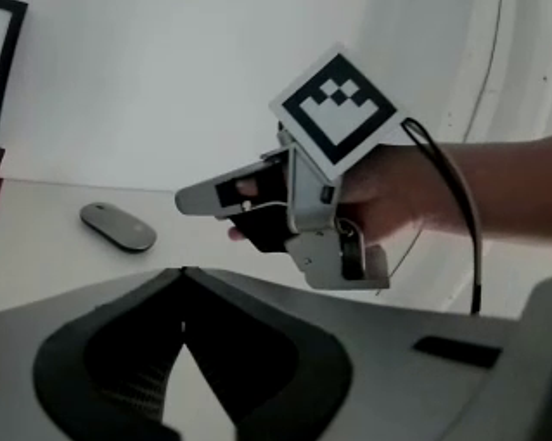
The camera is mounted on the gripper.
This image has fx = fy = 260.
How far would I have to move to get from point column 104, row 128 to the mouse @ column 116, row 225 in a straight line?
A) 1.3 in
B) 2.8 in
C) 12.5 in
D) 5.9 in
D
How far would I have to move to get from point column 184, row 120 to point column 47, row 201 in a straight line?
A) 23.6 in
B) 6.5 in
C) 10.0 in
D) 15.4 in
C
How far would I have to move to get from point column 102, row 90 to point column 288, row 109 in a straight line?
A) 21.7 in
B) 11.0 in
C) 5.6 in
B
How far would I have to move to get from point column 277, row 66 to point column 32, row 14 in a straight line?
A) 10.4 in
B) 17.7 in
B
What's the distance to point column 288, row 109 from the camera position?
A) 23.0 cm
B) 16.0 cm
B
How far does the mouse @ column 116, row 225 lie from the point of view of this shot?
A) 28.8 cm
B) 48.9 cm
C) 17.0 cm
A
